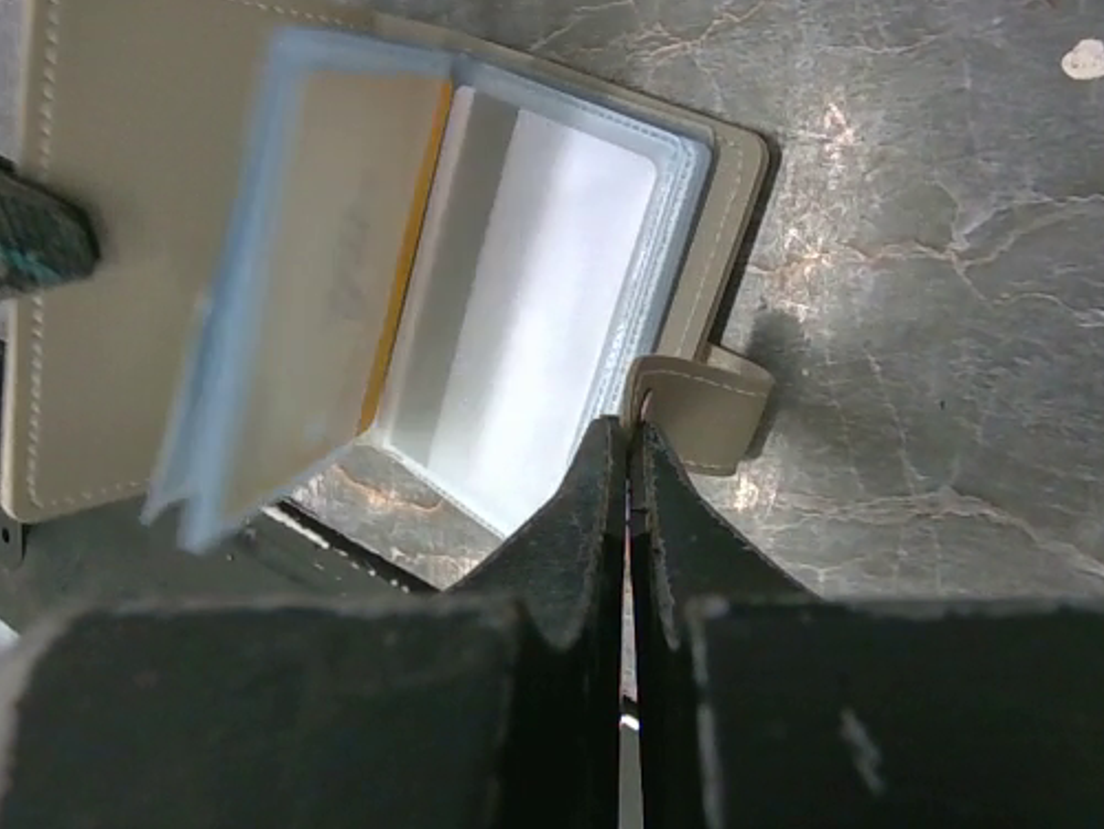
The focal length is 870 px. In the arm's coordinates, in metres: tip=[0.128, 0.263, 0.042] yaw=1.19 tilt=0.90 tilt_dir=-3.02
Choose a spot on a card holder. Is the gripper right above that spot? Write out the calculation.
Card holder: pixel (150, 76)
Going straight down, the gripper lands at: (709, 410)
Gap right in the picture ≈ -0.068 m
Gap up in the picture ≈ 0.063 m
Picture right, in the arm's axes = (cos(yaw), sin(yaw)) = (cos(1.19), sin(1.19)) = (0.372, 0.928)
Picture up, in the arm's axes = (-sin(yaw), cos(yaw)) = (-0.928, 0.372)
Move = gap right * picture right + gap up * picture up = -0.068 * (0.372, 0.928) + 0.063 * (-0.928, 0.372) = (-0.084, -0.040) m
Target = tip + move = (0.128, 0.263) + (-0.084, -0.040) = (0.044, 0.223) m
Length of the move = sqrt((-0.084)^2 + (-0.040)^2) = 0.093 m
Lined up (within 0.02 m)? 0.093 >= 0.02, so no
